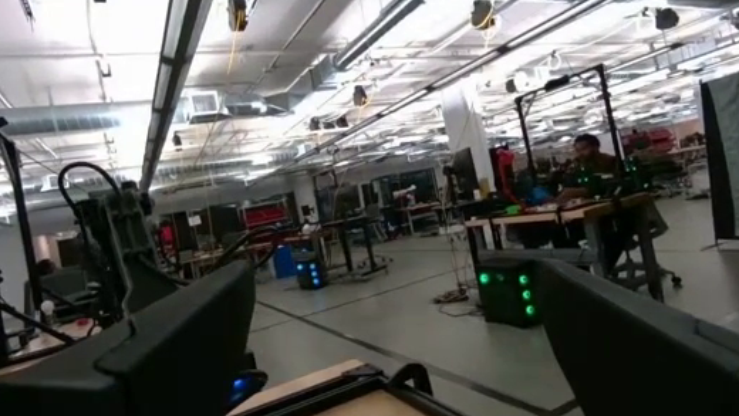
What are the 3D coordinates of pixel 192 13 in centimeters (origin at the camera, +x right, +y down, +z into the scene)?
(-97.4, -107.2, 248.3)

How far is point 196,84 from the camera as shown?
500.3 cm

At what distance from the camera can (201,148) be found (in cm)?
557.0

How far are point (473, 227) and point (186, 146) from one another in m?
3.65

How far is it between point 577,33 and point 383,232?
3.28 meters

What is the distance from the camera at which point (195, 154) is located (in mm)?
5550

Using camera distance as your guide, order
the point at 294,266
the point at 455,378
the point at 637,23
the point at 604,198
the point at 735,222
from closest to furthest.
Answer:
1. the point at 455,378
2. the point at 604,198
3. the point at 735,222
4. the point at 637,23
5. the point at 294,266

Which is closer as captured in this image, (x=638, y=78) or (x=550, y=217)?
(x=550, y=217)

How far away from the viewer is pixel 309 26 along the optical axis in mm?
4299

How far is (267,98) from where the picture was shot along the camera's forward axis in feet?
18.05

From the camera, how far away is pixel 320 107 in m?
5.83

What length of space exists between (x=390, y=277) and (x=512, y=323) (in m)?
2.38

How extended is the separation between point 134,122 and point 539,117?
3997 mm

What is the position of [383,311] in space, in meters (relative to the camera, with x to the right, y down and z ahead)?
(0.123, 0.961, 4.307)

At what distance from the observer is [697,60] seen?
499.6cm

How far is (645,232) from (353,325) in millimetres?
2343

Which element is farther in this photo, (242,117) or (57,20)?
(242,117)

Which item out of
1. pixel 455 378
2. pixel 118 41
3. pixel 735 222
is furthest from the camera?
pixel 118 41

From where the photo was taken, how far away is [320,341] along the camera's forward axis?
376.9cm

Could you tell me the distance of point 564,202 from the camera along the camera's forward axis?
3.14m

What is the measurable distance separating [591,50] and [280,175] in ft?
12.85

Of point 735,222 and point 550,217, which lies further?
point 735,222

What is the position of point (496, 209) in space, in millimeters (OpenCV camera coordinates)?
(980, 9, 3584)
